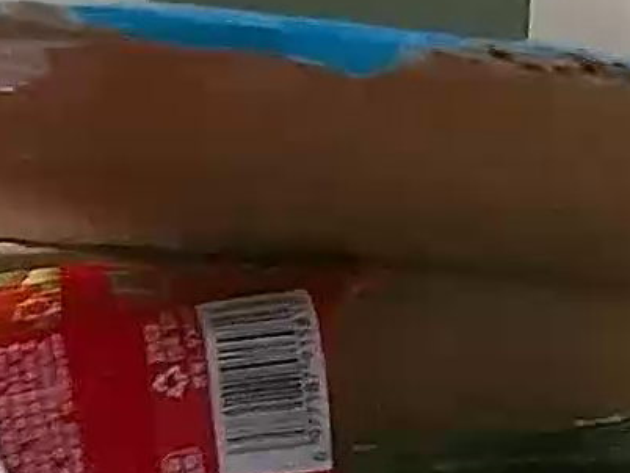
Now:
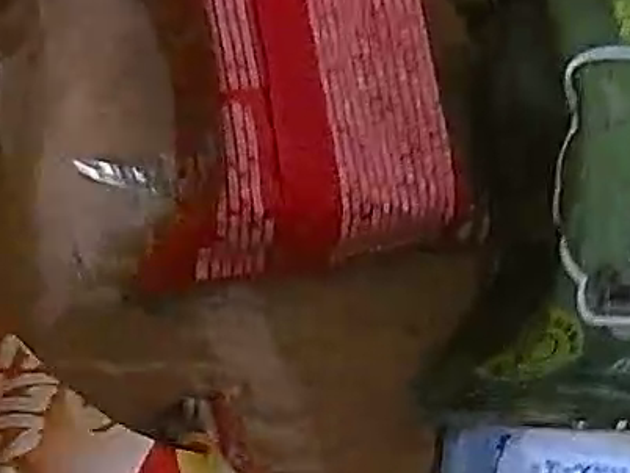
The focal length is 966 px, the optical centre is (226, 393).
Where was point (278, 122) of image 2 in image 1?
out of view
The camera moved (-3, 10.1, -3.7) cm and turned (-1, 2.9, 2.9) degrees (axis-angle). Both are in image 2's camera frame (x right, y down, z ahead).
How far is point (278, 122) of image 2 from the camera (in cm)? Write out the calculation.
In image 1: out of view, so can't triangulate
Depth ~ 18.2 cm
